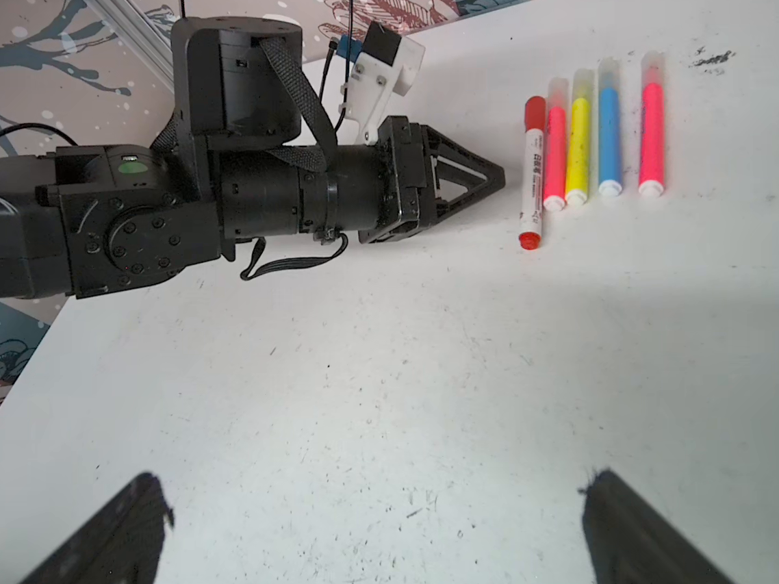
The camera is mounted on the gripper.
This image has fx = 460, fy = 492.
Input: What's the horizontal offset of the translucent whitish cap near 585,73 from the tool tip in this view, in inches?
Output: 7.5 in to the right to line up with the translucent whitish cap near 585,73.
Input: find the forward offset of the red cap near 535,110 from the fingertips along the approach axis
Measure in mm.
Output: The red cap near 535,110 is 345 mm ahead.
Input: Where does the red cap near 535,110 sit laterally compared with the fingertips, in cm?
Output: Close to 14.5 cm to the right.
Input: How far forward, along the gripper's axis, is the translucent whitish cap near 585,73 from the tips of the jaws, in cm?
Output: Around 36.1 cm to go.
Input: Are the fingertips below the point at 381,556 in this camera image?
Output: No.
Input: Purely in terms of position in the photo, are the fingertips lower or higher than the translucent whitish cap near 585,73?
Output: The fingertips are lower in the photo.
